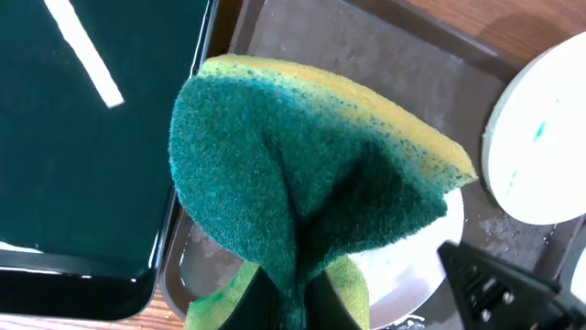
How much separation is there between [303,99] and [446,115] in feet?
0.842

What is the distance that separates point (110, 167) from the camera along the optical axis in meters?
0.216

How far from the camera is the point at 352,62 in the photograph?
24.3 cm

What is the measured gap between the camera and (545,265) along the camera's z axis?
34.4 cm

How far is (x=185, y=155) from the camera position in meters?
0.068

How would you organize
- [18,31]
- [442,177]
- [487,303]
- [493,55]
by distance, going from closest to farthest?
1. [442,177]
2. [18,31]
3. [487,303]
4. [493,55]

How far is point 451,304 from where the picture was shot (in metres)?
0.320

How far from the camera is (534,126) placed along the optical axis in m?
0.284

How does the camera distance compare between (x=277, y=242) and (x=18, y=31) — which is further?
(x=18, y=31)

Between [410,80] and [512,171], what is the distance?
0.149 meters

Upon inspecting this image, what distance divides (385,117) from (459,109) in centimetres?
25.7

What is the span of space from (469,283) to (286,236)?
0.229 metres

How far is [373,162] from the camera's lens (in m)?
0.062

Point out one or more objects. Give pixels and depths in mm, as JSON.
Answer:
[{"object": "tray floor", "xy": [367, 55], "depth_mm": 245}]

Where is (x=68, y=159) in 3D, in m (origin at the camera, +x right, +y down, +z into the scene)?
(-0.160, -0.004, 0.209)

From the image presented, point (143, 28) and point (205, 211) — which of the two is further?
point (143, 28)

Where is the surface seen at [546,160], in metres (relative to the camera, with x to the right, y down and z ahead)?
(0.259, -0.005, 0.301)

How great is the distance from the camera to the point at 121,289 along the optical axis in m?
0.227
